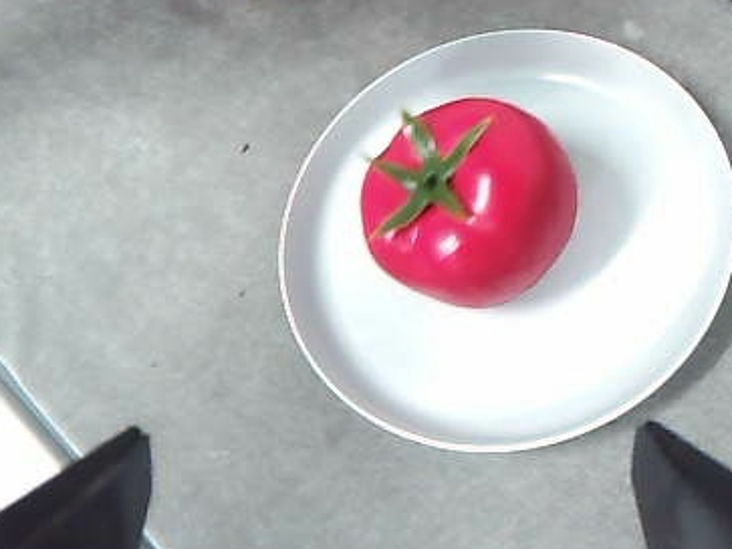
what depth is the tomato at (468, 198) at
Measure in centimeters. It's roughly 32.2 centimeters from the lens.
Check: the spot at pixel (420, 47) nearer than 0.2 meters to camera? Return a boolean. False
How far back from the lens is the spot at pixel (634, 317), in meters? That's 0.346 meters.
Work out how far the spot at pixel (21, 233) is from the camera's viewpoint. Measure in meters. Around 0.471 meters.
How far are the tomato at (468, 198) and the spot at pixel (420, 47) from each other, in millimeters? Roughly 137 millimeters.
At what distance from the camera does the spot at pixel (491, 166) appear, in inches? Somewhere near 12.7 inches.
